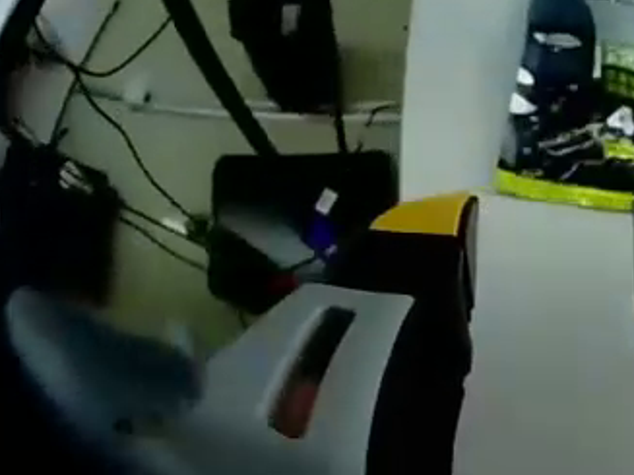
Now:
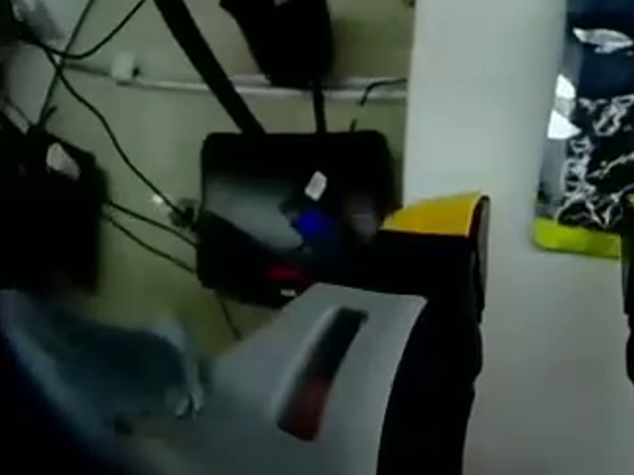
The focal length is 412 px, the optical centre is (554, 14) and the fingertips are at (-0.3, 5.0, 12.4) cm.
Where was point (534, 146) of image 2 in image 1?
[503, 142]
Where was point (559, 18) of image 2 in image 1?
[524, 32]
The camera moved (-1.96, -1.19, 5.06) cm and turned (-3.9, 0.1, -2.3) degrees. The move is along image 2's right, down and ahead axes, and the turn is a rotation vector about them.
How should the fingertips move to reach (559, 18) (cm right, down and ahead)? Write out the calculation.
In image 1: (524, 32)
Lens distortion: small
Corrected for the turn = (524, 32) rotated by (3.9, -0.1, 2.3) degrees = (523, 3)
Disparity in x = 523 − 559 = -36 px
Pixels from centre = 523 − 554 = -31 px
Depth = (focal length × move right − pixels from centre × move ahead) ÷ disparity = (412 × (-1.96) − (-31) × 5.06) ÷ (-36) = (-807.52 − (-156.86)) ÷ (-36) = -650.66 ÷ (-36) = 18.1 cm
Right of the camera = (x − centre x) × depth ÷ focal length = (559 − 554) × 18.1 ÷ 412 = 0.2 cm
Down from the camera = (y − centre y) × depth ÷ focal length = (18 − 14) × 18.1 ÷ 412 = 0.2 cm
From the fingertips = (right, down, depth) − fingertips = (0.2, 0.2, 18.1) − (-0.3, 5.0, 12.4) = (0.5, -4.8, 5.7) cm
Would closing now pinch that exact spot? no
